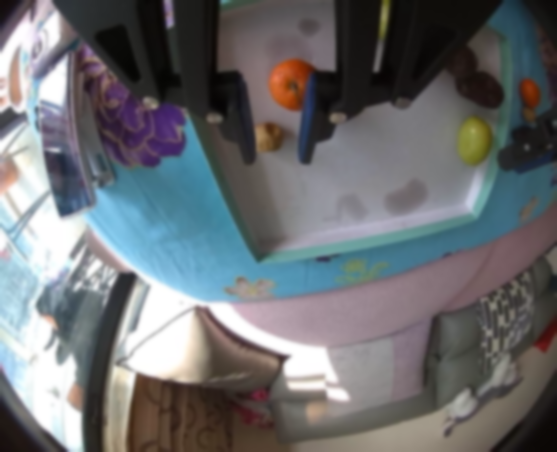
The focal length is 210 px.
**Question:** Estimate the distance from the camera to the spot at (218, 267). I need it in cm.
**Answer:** 28.3

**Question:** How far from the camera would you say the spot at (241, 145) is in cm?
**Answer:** 9.8

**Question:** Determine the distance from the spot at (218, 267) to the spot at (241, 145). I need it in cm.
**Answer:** 22.5

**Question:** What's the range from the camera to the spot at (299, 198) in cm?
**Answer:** 20.7

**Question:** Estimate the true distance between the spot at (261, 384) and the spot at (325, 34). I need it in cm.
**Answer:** 100.2

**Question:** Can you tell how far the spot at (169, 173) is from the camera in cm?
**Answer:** 18.1

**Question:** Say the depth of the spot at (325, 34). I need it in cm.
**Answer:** 11.1

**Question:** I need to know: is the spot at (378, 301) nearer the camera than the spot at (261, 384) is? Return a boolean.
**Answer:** true

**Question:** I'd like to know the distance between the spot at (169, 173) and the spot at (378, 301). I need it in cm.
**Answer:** 41.7

